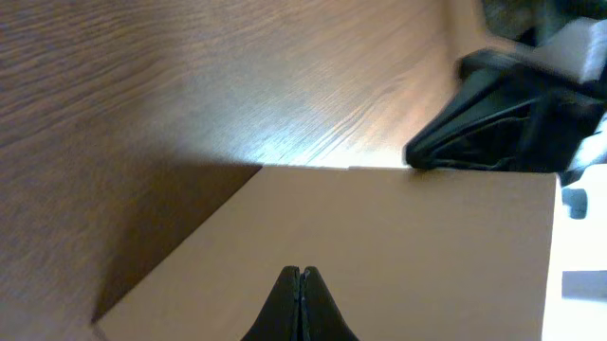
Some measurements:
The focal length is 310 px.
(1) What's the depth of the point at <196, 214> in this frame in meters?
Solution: Estimated at 0.263 m.
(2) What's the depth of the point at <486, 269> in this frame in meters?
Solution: Estimated at 0.138 m.
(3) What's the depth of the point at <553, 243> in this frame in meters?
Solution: Estimated at 0.136 m.
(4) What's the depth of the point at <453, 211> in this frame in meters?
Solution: Estimated at 0.174 m.
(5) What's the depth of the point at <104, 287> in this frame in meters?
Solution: Estimated at 0.210 m.
